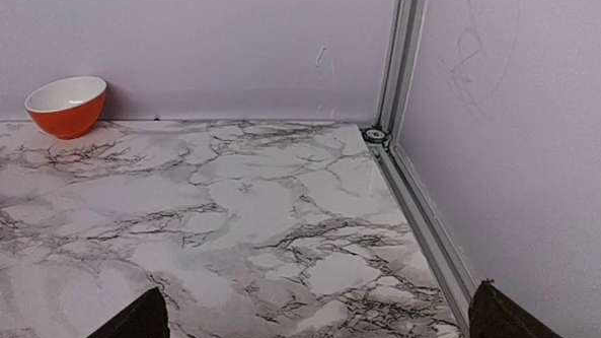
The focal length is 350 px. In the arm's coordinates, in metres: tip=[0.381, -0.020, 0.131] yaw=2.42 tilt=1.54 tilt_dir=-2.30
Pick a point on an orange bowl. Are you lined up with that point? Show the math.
Orange bowl: at (62, 118)
Where the gripper would land if lowered straight down: below the picture
Error right in the picture ~ -0.294 m
Error up in the picture ~ 0.254 m
Picture right, in the arm's axes = (cos(yaw), sin(yaw)) = (cos(2.42), sin(2.42)) = (-0.751, 0.661)
Picture up, in the arm's axes = (-sin(yaw), cos(yaw)) = (-0.661, -0.751)
Move = error right * picture right + error up * picture up = -0.294 * (-0.751, 0.661) + 0.254 * (-0.661, -0.751) = (0.053, -0.385) m
Goal = tip + move = (0.381, -0.020) + (0.053, -0.385) = (0.434, -0.405) m
Distance to move = sqrt(0.053**2 + (-0.385)**2) = 0.389 m
Lined up (within 0.02 m)? 0.389 >= 0.02, so no
